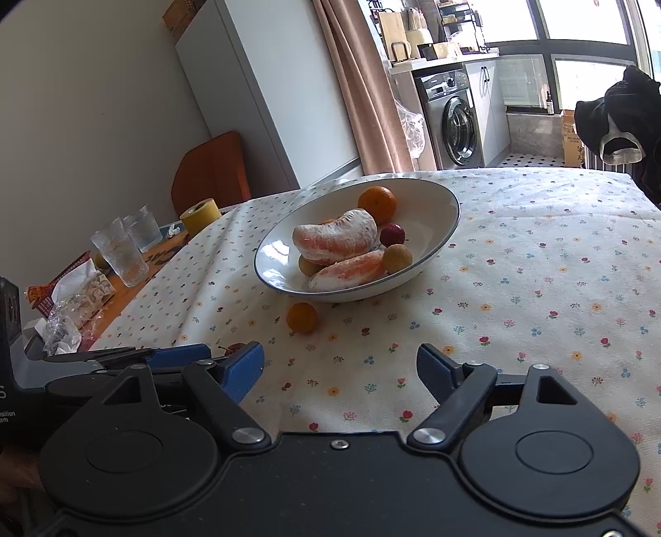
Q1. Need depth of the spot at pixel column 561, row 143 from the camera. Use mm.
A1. Depth: 1882 millimetres.

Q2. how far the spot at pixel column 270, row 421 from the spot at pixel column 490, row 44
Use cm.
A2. About 292 centimetres, straight-line.

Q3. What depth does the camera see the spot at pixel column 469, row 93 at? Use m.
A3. It's 1.63 metres away.

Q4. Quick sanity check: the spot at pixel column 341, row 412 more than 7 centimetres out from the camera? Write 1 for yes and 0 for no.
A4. 1

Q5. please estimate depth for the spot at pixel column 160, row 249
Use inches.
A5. It's about 24 inches away.

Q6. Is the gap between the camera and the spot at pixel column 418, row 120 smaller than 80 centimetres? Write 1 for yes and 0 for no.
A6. 0

